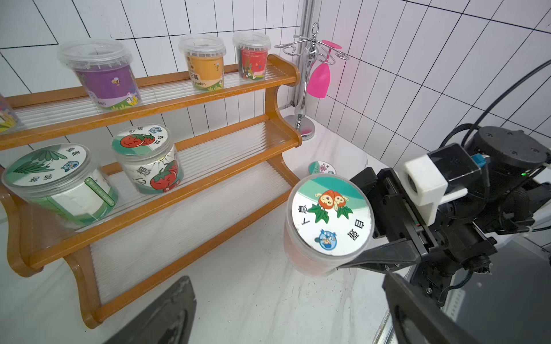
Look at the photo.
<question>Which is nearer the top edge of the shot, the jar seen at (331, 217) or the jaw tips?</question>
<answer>The jar seen at (331, 217)</answer>
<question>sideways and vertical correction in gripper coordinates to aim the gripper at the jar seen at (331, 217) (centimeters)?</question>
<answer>Right: 4.1cm; down: 2.4cm</answer>
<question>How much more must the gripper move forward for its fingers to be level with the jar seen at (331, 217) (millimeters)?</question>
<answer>About 75mm</answer>
